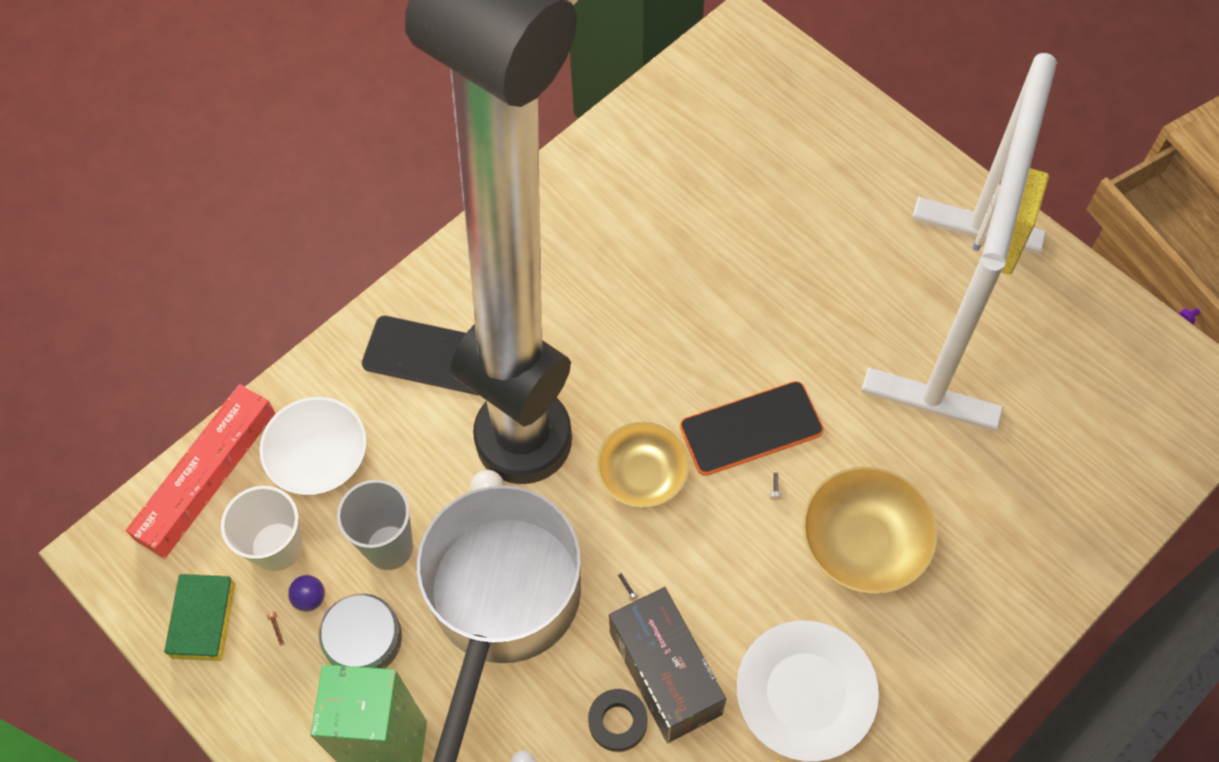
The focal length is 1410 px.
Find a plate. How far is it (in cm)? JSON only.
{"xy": [808, 691], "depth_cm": 149.7}
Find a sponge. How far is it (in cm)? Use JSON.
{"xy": [200, 617], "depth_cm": 152.1}
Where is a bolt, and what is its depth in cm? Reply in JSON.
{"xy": [275, 626], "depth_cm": 153.4}
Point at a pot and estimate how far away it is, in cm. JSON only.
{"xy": [497, 586], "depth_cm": 155.3}
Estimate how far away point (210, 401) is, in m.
2.624
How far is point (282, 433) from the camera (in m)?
1.627
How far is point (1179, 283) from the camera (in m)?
2.158
